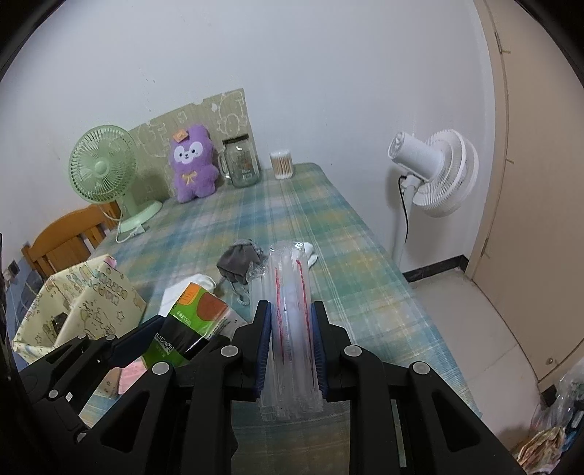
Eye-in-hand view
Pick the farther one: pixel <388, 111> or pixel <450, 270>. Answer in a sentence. Pixel <450, 270>, it's more distant.
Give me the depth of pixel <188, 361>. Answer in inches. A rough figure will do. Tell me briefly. Approximately 5 inches.
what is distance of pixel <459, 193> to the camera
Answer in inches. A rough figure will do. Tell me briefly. About 18 inches.
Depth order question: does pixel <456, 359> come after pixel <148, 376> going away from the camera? Yes
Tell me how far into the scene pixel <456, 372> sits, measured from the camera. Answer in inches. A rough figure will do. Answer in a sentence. I'd say 5 inches.
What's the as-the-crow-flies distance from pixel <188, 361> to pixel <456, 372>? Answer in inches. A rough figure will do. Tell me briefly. Roughly 8 inches.
